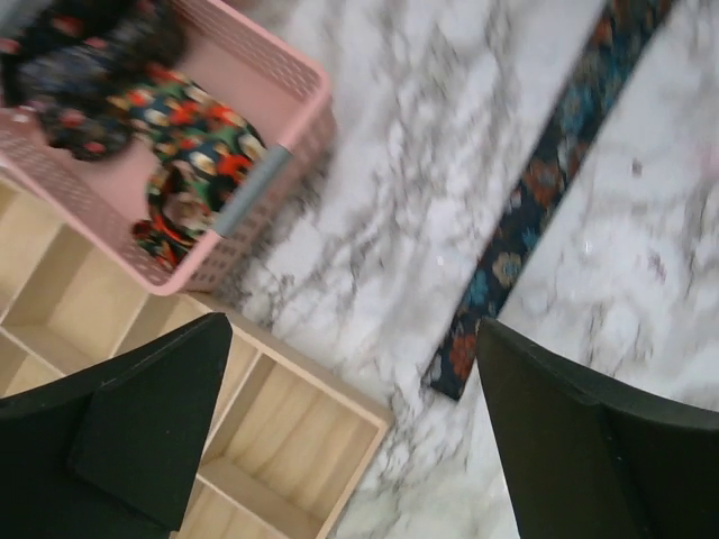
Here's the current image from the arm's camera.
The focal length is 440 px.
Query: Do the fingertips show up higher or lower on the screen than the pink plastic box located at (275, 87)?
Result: lower
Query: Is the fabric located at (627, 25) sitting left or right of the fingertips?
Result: right
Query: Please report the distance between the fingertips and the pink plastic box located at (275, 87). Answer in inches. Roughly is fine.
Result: 13 in
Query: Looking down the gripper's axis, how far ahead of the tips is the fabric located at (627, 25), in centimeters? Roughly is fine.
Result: 31 cm
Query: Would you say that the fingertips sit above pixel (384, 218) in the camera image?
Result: no
